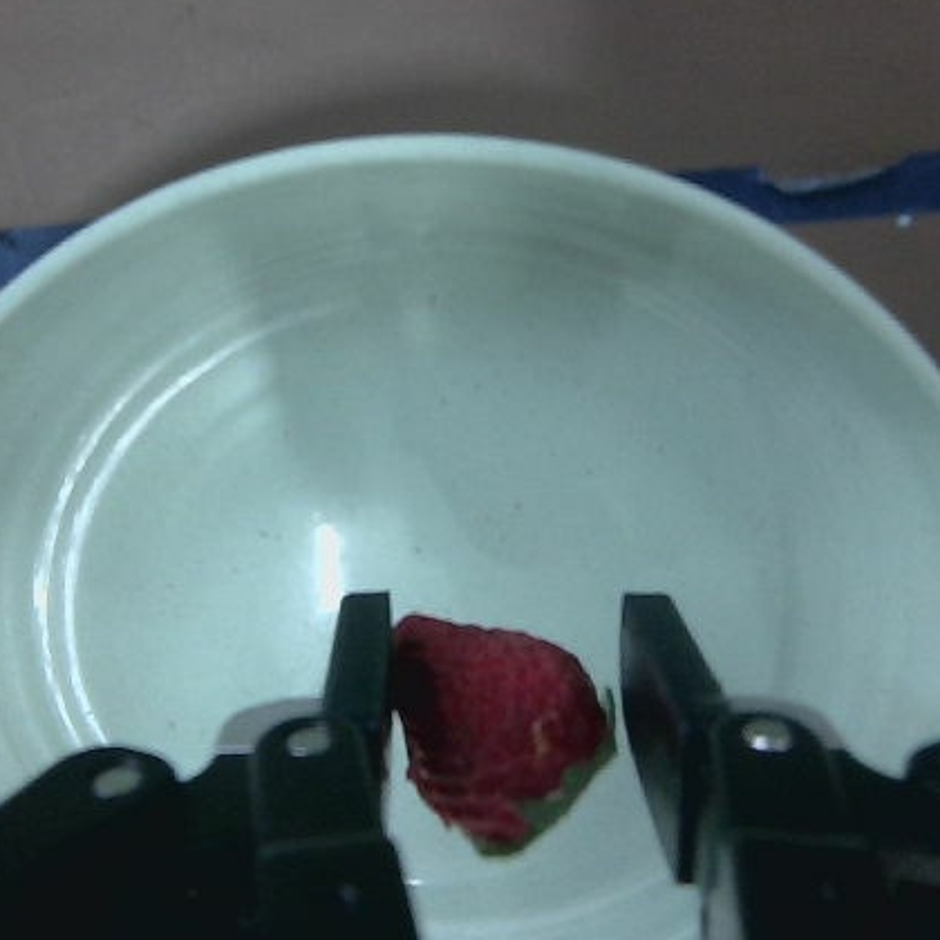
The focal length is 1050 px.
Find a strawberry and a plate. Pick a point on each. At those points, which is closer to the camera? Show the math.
Strawberry: pixel (497, 706), depth: about 14.1 cm
Plate: pixel (497, 381), depth: about 17.3 cm
Comparison: 14.1 < 17.3
Closer: strawberry
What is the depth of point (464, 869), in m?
0.216
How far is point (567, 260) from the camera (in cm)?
15.9
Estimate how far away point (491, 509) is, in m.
0.183
